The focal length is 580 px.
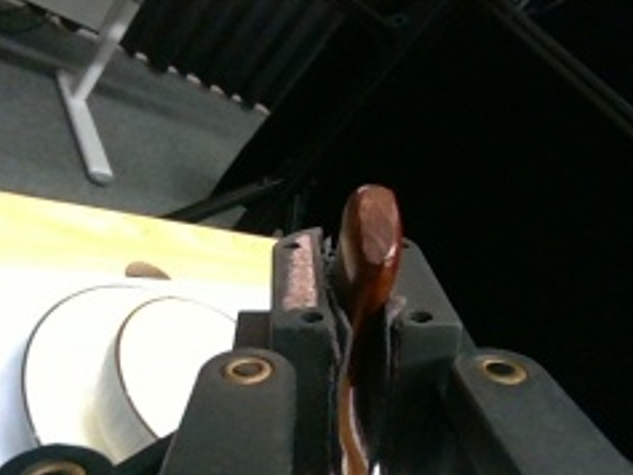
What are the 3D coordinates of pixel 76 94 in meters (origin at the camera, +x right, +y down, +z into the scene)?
(-0.731, -0.433, 1.730)

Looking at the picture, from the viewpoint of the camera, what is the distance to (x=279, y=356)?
0.074 metres

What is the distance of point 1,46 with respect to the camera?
1749 millimetres

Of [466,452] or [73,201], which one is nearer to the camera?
[466,452]

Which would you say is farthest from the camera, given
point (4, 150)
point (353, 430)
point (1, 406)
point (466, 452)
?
point (4, 150)

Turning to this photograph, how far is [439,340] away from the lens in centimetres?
7.7

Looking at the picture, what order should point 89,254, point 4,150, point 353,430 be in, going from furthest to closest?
point 4,150
point 89,254
point 353,430

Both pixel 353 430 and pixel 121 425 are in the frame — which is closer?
pixel 353 430

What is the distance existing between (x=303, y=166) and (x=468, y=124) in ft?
1.428

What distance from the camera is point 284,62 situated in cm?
259.2

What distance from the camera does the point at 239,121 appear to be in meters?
2.620

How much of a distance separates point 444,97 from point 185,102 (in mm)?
1296

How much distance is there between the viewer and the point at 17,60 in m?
1.761

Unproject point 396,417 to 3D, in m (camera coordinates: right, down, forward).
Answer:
(0.011, 0.025, 0.080)

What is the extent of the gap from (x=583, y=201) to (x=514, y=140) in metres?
0.205

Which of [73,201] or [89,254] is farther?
[73,201]

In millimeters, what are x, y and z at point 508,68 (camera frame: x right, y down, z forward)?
(427, -378, 1332)

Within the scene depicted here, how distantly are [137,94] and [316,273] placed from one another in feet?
7.250

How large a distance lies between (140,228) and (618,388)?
982 millimetres

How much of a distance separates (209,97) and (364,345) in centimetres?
264.6

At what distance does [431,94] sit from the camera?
56.65 inches

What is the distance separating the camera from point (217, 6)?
7.336 feet

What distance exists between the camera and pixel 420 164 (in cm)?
142.8
